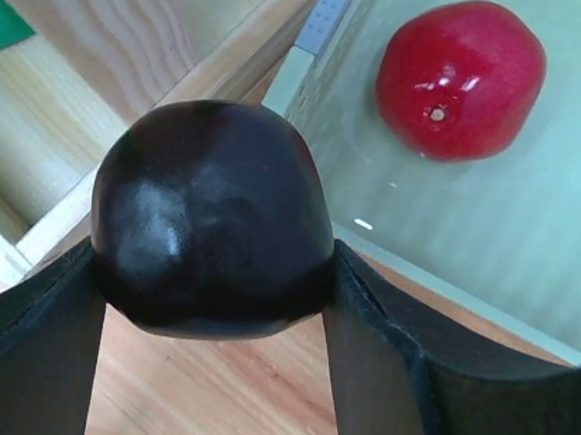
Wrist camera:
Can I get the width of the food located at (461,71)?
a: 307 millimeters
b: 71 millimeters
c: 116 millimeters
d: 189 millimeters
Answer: b
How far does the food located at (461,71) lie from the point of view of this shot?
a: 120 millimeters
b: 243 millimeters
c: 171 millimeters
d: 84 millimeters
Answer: b
